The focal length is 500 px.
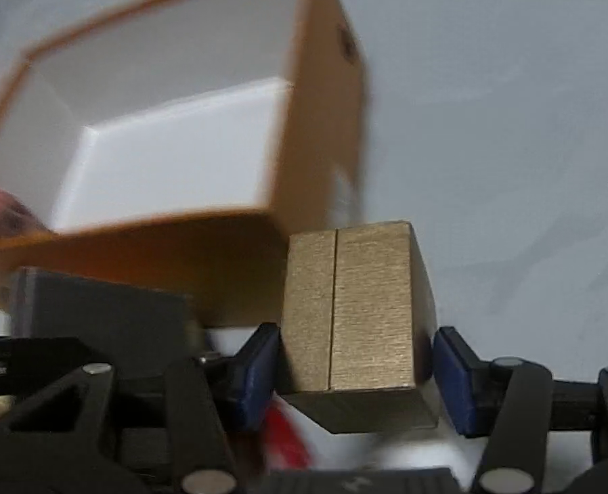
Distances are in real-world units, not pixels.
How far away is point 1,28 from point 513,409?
1.097 m

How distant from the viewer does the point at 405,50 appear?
1.218 ft

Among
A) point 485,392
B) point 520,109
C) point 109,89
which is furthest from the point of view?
point 109,89

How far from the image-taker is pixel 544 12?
13.69 inches

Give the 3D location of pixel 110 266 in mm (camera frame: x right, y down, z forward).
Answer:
(-95, 11, 238)

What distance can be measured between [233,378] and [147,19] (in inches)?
13.21

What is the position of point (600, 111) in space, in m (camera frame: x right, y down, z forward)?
(0.190, -0.086, 0.280)

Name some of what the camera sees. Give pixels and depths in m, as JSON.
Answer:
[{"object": "gold brushed-finish cube-like box", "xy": [351, 310], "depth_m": 0.132}]

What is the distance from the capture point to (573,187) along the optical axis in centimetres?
26.0

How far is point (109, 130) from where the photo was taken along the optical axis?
0.451 metres

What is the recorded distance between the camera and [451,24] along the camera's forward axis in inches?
14.70

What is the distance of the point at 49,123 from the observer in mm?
416

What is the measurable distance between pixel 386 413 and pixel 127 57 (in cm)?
36.2

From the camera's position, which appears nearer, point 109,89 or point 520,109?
point 520,109

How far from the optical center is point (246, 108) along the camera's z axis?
39.2cm

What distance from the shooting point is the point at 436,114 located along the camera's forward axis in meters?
0.326

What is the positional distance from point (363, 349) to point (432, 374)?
21 mm

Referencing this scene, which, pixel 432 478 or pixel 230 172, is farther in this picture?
pixel 230 172
